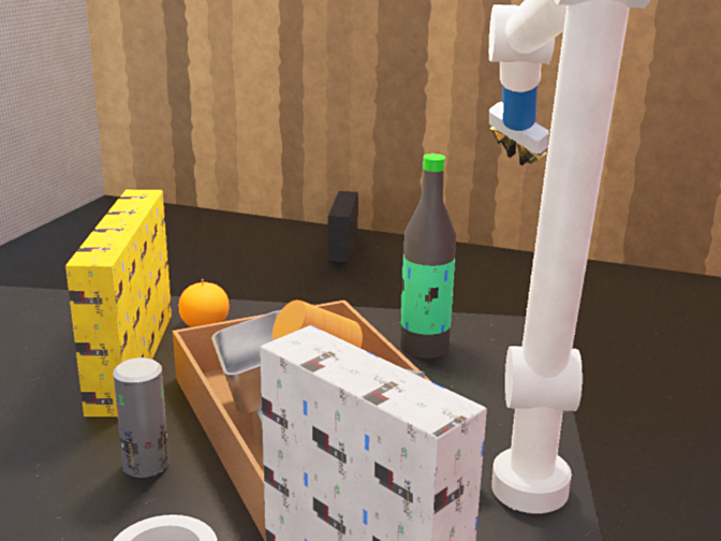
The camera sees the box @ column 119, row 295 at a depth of 110.2 centimetres.
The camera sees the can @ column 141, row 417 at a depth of 99.0 centimetres.
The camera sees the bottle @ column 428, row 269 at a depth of 125.2 centimetres.
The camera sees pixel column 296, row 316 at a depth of 111.1 centimetres.
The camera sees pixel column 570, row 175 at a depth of 79.4 centimetres.
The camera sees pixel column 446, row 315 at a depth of 129.4 centimetres.
